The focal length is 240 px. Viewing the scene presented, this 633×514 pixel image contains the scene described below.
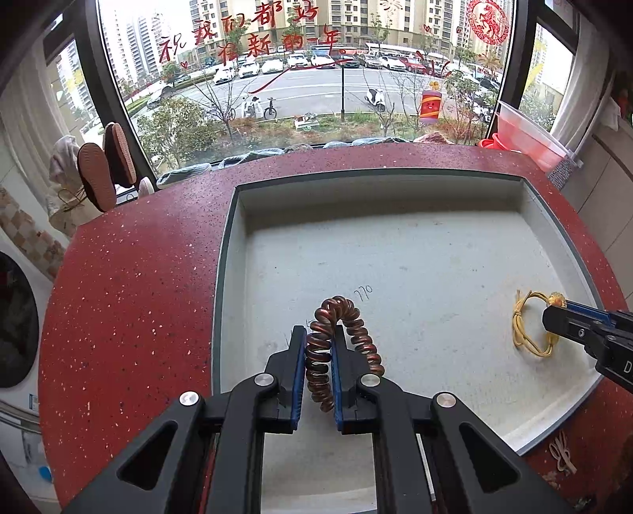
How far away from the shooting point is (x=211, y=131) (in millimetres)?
806

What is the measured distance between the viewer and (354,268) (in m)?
0.17

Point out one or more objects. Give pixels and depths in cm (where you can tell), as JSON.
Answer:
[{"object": "shoe", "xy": [105, 170]}, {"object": "pale hair clip", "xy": [562, 459]}, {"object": "shallow grey tray", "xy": [435, 176], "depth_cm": 18.2}, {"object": "brown spiral hair tie", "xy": [348, 312]}]

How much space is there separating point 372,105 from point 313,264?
0.94 meters

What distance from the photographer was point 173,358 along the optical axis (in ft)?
0.45

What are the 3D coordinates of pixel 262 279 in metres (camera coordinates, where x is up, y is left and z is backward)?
(-0.006, 0.039, -0.166)

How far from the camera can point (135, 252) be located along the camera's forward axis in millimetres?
191

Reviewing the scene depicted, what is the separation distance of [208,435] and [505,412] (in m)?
0.17

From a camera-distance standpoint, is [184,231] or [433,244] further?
[184,231]

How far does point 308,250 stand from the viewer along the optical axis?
177mm

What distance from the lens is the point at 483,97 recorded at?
732 millimetres

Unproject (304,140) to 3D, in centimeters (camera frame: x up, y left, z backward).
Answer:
(54.2, 6.1, -91.5)

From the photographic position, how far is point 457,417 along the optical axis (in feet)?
0.18

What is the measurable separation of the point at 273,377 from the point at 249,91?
966mm

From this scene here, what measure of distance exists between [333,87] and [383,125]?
275mm

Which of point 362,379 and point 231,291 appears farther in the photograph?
point 231,291

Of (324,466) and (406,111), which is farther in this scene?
(406,111)

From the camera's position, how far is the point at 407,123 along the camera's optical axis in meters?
0.88
